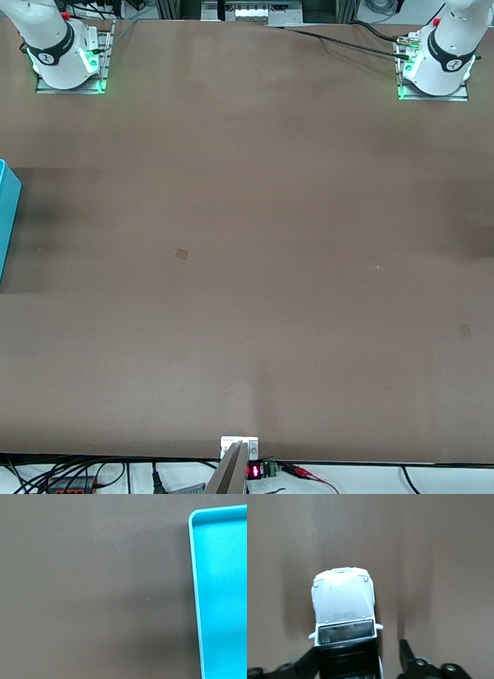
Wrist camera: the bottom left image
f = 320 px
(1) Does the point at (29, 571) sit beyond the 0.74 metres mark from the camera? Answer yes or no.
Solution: no
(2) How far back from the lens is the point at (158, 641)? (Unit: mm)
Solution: 543
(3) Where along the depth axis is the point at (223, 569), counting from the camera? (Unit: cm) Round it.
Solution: 51
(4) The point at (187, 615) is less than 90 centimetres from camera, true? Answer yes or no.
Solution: yes
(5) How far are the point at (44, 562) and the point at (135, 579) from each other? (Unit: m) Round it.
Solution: 0.15
